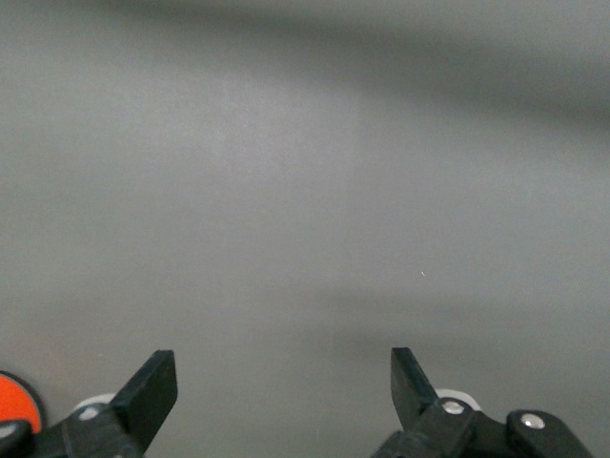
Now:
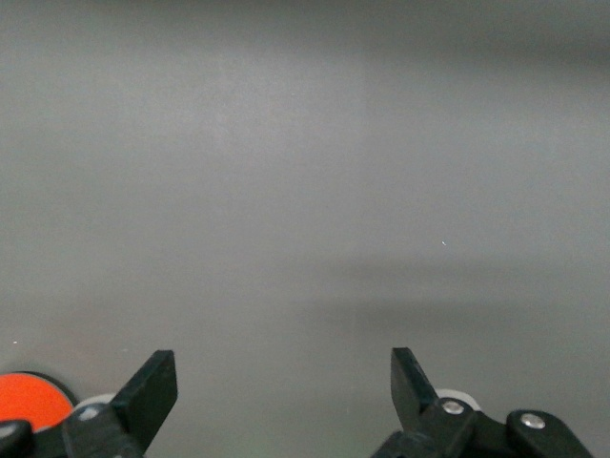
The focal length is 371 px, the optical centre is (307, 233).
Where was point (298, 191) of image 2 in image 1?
[288, 212]
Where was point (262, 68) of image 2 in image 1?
[264, 92]
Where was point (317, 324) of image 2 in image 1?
[295, 344]
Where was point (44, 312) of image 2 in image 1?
[21, 310]
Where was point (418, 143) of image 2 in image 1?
[406, 177]
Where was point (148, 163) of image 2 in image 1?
[144, 172]
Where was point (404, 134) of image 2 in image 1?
[393, 166]
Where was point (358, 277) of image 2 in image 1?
[339, 300]
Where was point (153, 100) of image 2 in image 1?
[156, 113]
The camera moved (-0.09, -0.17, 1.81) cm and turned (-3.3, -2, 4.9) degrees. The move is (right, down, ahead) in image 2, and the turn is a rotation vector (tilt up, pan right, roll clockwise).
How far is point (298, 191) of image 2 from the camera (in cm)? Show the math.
In image 1: (288, 212)
Lens distortion: small
Without the rotation = (288, 212) rotated by (3.3, 2, -4.9) degrees = (298, 192)
Disparity in y = 192 - 191 = 1 px, too small to triangulate
Depth ~ 56.7 cm
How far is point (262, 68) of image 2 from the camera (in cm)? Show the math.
In image 1: (264, 92)
Lens distortion: small
Without the rotation = (264, 92) rotated by (3.3, 2, -4.9) degrees = (263, 71)
Disparity in y = 71 - 68 = 3 px, too small to triangulate
Depth ~ 53.8 cm
